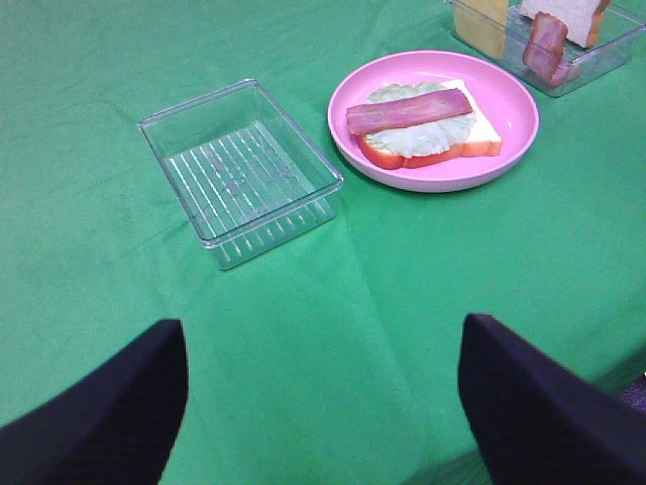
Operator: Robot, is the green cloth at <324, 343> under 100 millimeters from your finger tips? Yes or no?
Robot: no
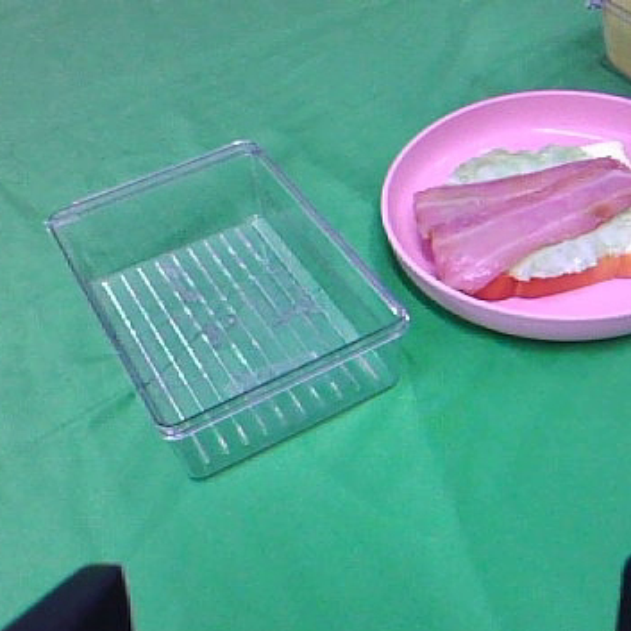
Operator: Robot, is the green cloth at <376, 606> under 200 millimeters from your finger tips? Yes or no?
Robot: no
